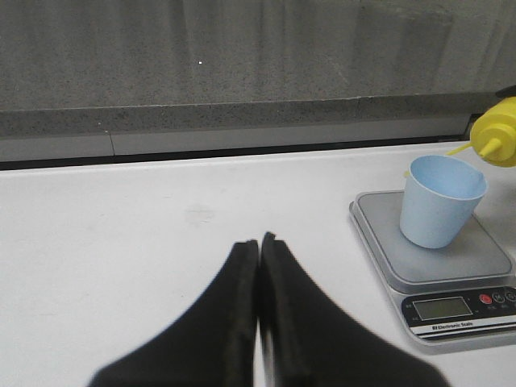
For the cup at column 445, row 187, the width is 70 millimetres.
